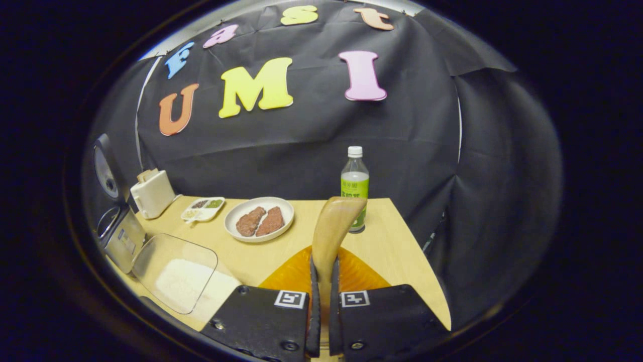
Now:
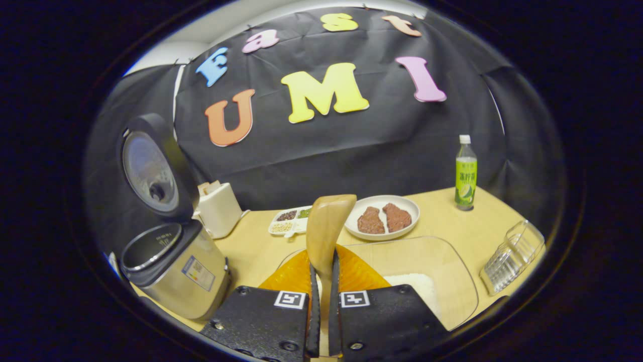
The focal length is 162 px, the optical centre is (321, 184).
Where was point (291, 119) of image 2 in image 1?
[220, 114]
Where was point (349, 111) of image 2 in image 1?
[271, 108]
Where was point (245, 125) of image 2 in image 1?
[185, 117]
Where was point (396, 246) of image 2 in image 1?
[254, 250]
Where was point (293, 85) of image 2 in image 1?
[229, 80]
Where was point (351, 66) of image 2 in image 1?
[289, 61]
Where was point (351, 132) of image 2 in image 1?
[269, 129]
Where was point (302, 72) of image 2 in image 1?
[240, 67]
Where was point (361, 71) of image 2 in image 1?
[298, 66]
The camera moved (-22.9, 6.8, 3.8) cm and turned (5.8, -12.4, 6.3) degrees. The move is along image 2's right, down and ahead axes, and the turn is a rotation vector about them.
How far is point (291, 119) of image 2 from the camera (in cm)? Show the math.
In image 1: (220, 114)
Lens distortion: too large to triangulate
Depth ≈ 64.5 cm
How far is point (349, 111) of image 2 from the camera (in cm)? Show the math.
In image 1: (271, 108)
Lens distortion: too large to triangulate
Depth ≈ 61.3 cm
